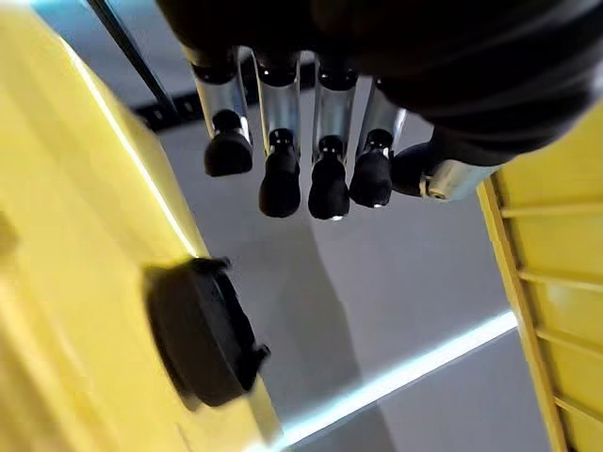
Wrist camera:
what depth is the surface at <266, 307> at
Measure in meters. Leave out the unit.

0.730

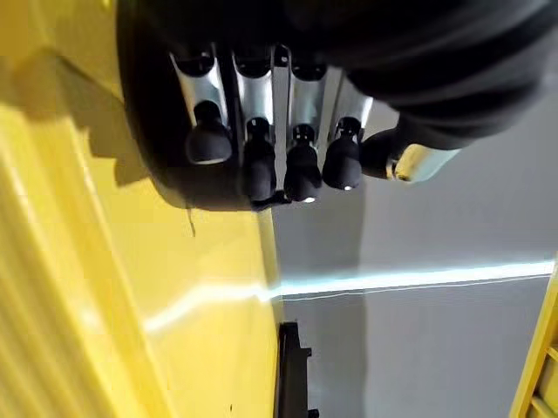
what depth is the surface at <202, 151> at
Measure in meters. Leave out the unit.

0.078

